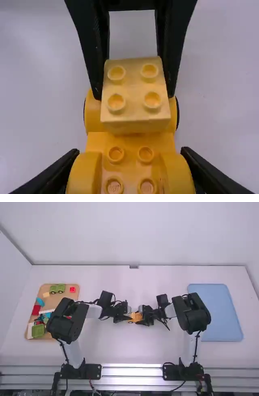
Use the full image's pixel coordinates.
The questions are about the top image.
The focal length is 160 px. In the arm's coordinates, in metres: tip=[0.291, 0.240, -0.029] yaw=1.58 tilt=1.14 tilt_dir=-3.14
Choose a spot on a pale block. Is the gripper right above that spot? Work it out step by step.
Pale block: pixel (134, 91)
Going straight down, the gripper lands at: (131, 157)
Gap right in the image: about 0.002 m
Gap up in the image: about 0.023 m
Image right, in the arm's axes = (cos(yaw), sin(yaw)) = (cos(1.58), sin(1.58)) = (-0.009, 1.000)
Image up, in the arm's axes = (-sin(yaw), cos(yaw)) = (-1.000, -0.009)
Move = gap right * image right + gap up * image up = 0.002 * (-0.009, 1.000) + 0.023 * (-1.000, -0.009) = (-0.023, 0.002) m
Target = tip + move = (0.291, 0.240) + (-0.023, 0.002) = (0.268, 0.242) m
Length of the move = sqrt((-0.023)^2 + 0.002^2) = 0.023 m
Lined up (within 0.02 m)? 0.023 >= 0.02, so no
